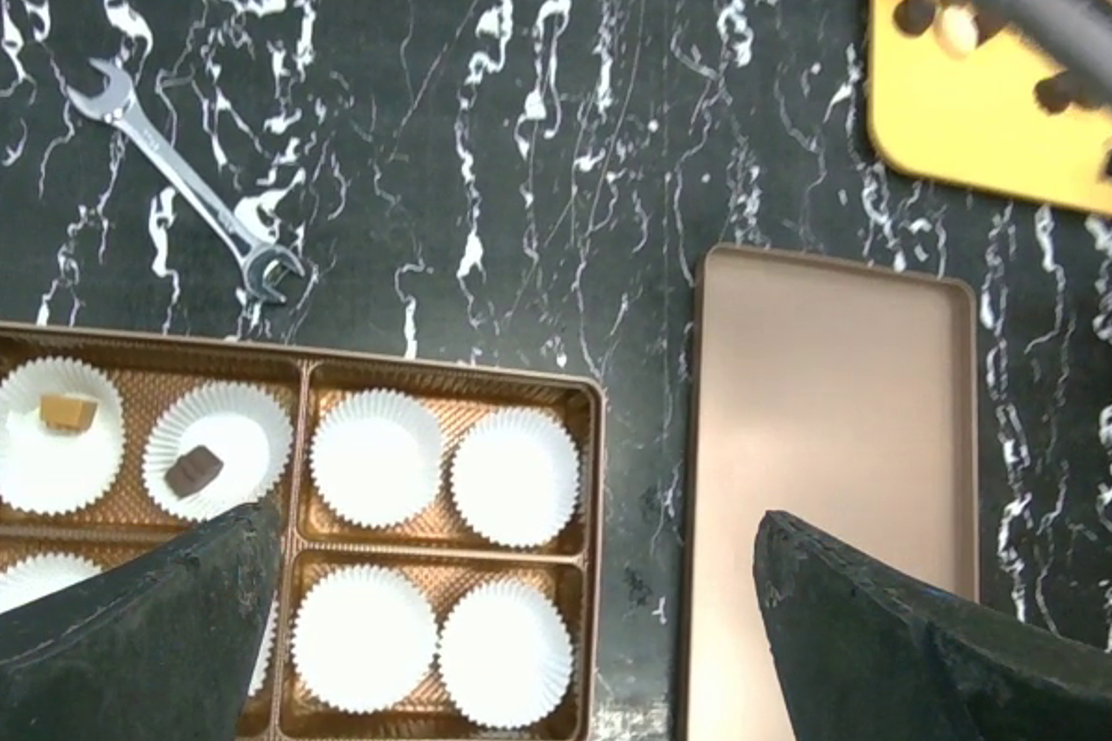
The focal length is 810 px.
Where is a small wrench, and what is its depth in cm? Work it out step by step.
Position in the image: (189, 185)
Opposite edges: (101, 92), (274, 282)
Size in the image = √((274 - 101)² + (282 - 92)²) = 257 px
Actual size ≈ 14.5 cm
Depth = focal length × actual size / size in the image = 810 × 14.5 / 257 = 45.7 cm
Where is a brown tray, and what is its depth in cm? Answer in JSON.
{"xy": [593, 537], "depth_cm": 43.1}
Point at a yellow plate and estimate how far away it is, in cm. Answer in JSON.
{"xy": [1017, 144], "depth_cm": 59.1}
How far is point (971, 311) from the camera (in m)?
0.561
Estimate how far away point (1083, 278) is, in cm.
59.2
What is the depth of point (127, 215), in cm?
45.2
